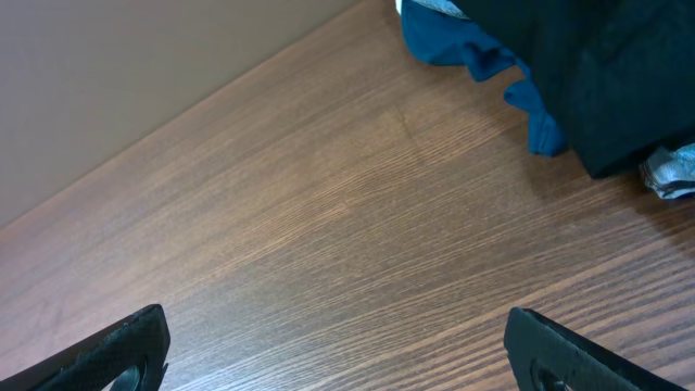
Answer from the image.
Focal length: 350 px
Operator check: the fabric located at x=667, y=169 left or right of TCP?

right

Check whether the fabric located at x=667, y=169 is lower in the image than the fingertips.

no

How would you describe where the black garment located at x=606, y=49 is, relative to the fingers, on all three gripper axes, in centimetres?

right by 14.2 cm / up by 6.4 cm / forward by 13.5 cm

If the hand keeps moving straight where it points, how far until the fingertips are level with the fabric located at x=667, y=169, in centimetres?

9.8 cm

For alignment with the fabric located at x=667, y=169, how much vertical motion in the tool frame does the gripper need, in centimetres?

up by 0.8 cm

